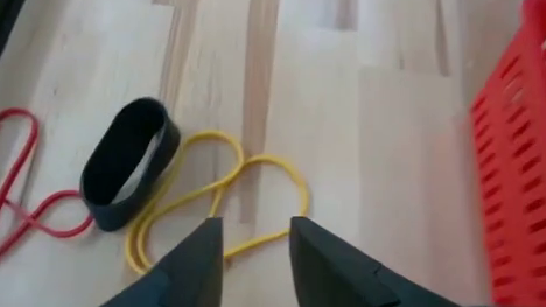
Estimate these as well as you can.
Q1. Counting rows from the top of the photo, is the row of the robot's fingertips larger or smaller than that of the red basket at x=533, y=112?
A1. Larger.

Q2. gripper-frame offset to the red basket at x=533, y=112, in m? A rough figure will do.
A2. Right 0.09 m, then up 0.03 m, then forward 0.03 m.

